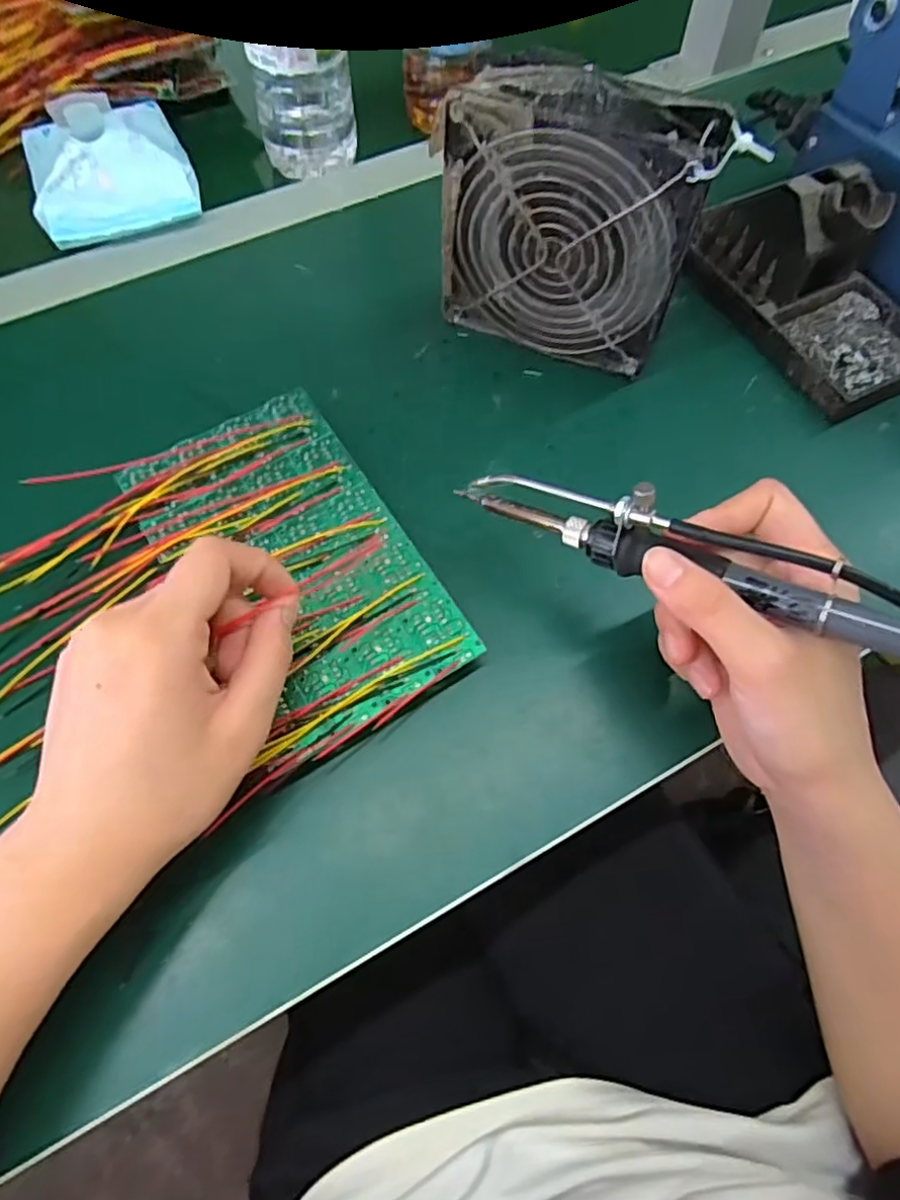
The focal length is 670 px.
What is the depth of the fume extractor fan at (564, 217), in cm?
33.0
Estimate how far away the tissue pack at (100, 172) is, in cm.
41.7
